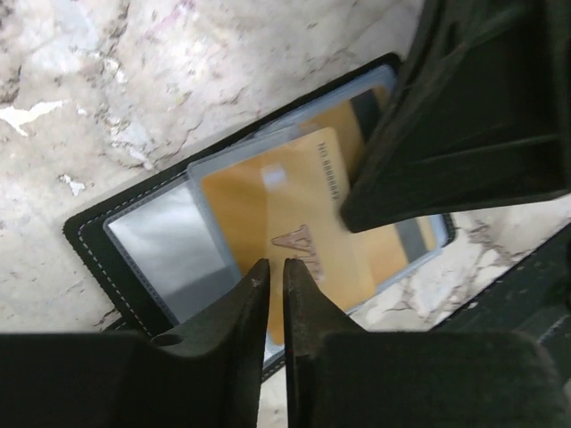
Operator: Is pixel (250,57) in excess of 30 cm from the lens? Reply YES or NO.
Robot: NO
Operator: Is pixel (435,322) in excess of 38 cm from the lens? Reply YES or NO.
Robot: NO
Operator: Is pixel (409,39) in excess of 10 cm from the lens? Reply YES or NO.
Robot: YES
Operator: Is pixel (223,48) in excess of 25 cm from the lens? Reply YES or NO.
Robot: NO
